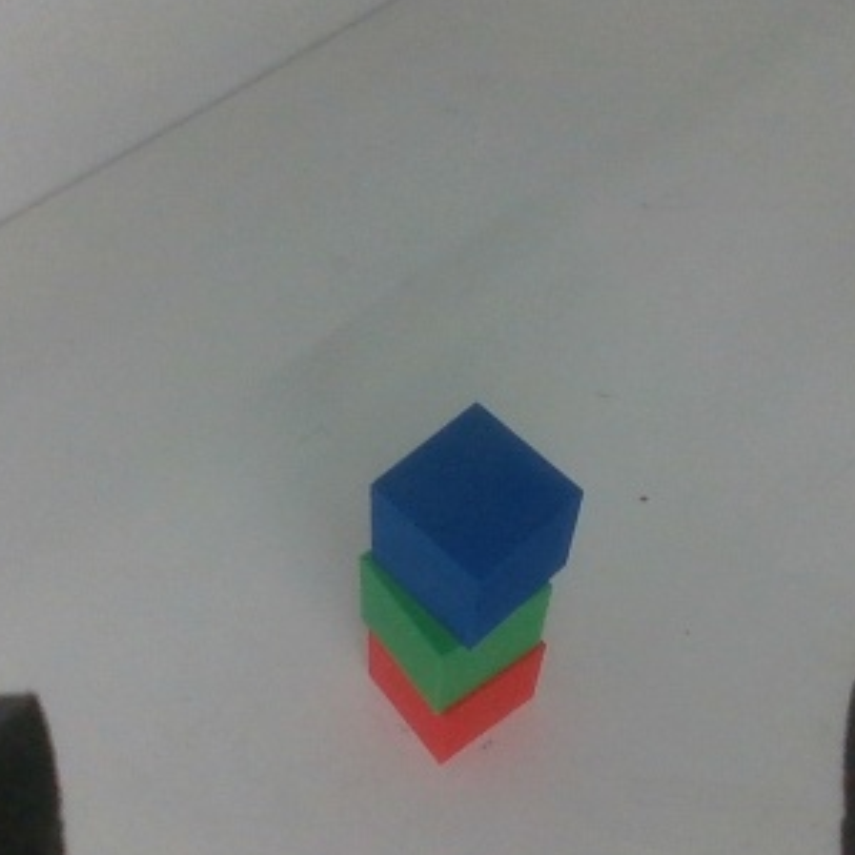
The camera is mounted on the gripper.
Query: For a two-finger grasp, how wide is the blue cube seen at column 478, row 504?
A) 6.4 cm B) 4.0 cm C) 10.4 cm D) 16.7 cm
Result: A
